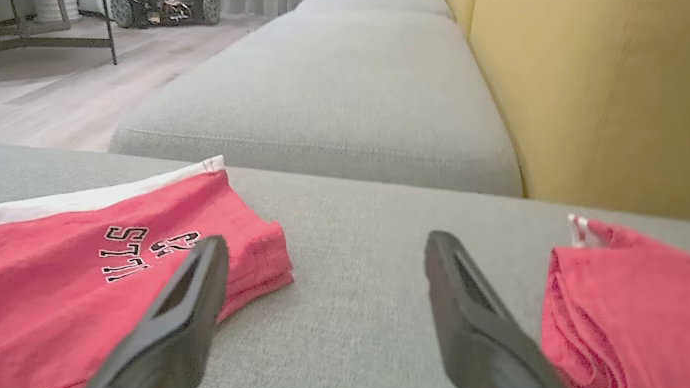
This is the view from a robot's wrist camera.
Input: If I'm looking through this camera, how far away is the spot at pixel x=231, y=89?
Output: around 28.0 inches
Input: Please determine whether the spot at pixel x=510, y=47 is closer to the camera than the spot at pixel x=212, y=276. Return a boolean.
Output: false
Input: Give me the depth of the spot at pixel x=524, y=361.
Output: around 2.9 inches
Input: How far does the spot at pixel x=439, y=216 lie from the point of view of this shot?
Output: around 15.1 inches
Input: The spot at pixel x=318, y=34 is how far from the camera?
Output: around 41.6 inches
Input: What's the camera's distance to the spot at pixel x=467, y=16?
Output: around 61.3 inches
